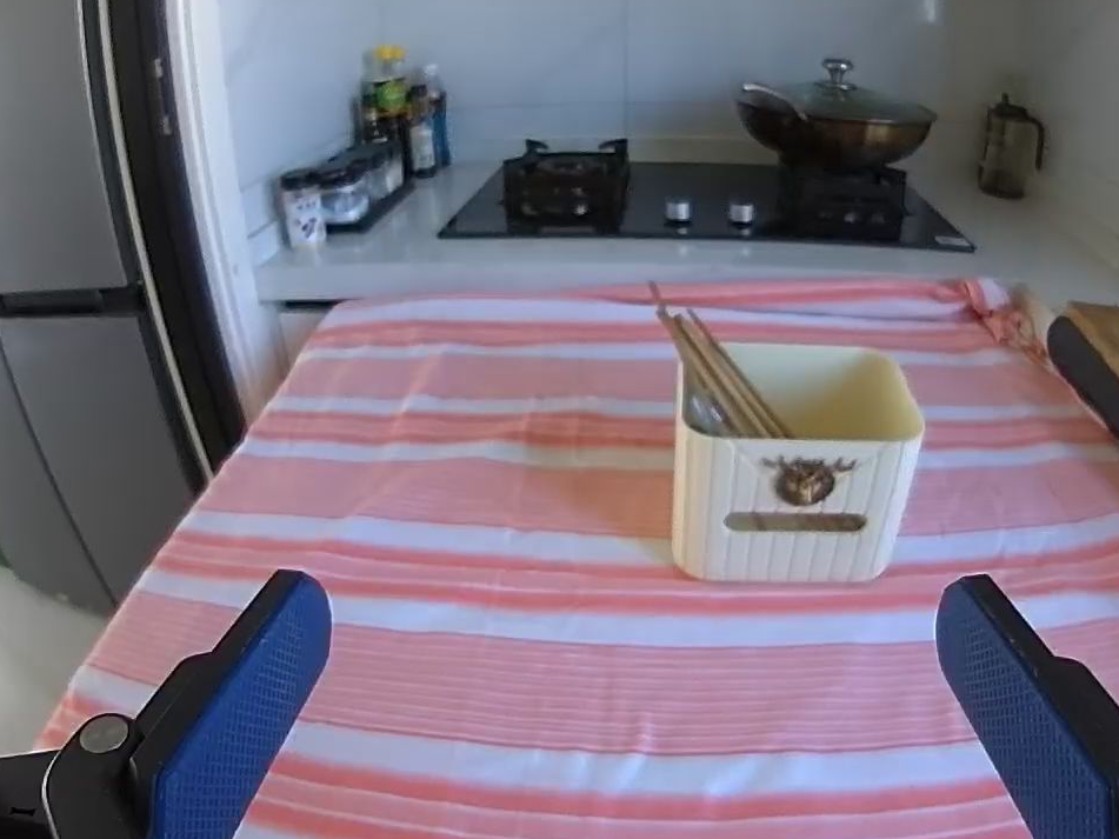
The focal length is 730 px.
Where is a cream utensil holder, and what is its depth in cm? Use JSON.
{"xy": [808, 504], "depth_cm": 45.6}
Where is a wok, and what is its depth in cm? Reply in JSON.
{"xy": [841, 126], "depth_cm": 94.7}
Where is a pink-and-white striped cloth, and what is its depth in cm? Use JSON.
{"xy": [566, 774], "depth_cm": 36.3}
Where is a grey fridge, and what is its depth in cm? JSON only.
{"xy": [31, 111], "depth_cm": 73.8}
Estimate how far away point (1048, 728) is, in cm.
6.9
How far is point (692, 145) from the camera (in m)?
1.371
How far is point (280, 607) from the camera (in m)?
0.094
